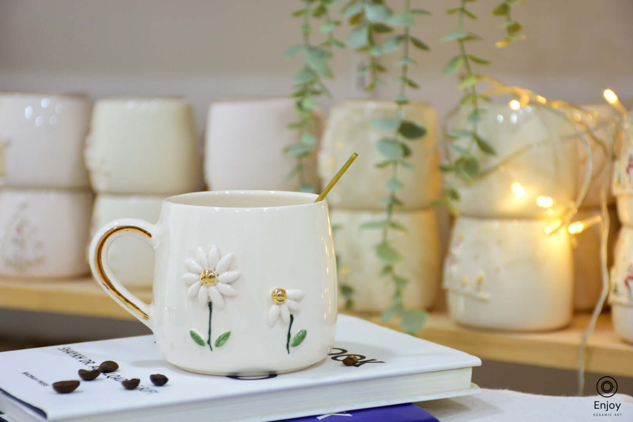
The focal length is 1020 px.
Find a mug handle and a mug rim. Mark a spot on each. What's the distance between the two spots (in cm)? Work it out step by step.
Mug handle: pixel (106, 270), depth ≈ 52.3 cm
Mug rim: pixel (245, 192), depth ≈ 54.9 cm
Difference in the image plane ≈ 8.0 cm
Depth difference = 54.9 - 52.3 = 2.6 cm
Straight-line distance = √(difference in the image plane² + depth difference²) = √(8.0² + 2.6²) = 8.4 cm
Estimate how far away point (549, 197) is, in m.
0.76
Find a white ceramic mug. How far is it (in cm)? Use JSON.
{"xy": [234, 279], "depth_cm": 48.7}
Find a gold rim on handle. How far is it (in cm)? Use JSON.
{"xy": [103, 272], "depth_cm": 52.3}
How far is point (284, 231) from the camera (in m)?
0.49
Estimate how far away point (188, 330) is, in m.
0.49
